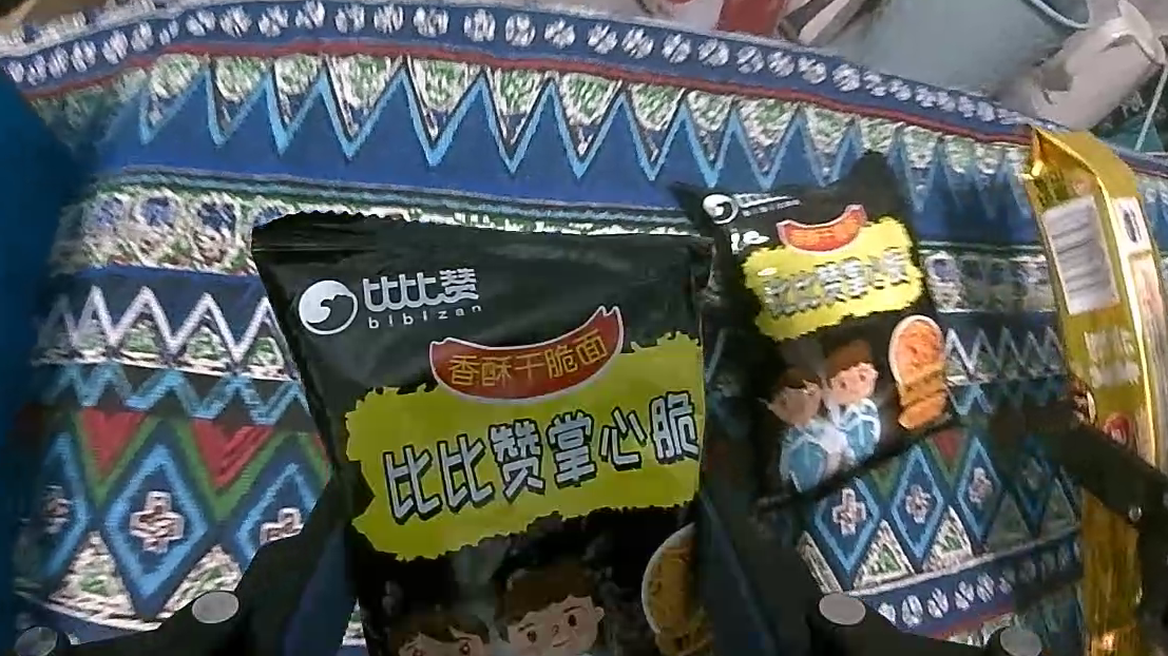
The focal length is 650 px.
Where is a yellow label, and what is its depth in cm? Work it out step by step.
Position in the image: (455, 470)
Edges: (366, 481), (703, 418)
Apparent size = √((703 − 366)² + (481 − 418)²) = 343 px
Real size ≈ 5.7 cm
Depth = focal length × real size / apparent size = 650 × 5.7 / 343 = 10.8 cm
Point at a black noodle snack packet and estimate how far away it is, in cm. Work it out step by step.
Position in the image: (502, 390)
Edges: (354, 502), (703, 431)
Apparent size = √((703 − 354)² + (502 − 431)²) = 356 px
Real size ≈ 5.9 cm
Depth = focal length × real size / apparent size = 650 × 5.9 / 356 = 10.8 cm
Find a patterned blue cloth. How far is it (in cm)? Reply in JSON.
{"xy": [214, 118], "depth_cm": 18.6}
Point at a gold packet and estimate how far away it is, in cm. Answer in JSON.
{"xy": [1065, 161], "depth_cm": 15.1}
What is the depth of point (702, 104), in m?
0.216
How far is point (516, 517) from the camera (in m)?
0.101
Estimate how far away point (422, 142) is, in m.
0.200
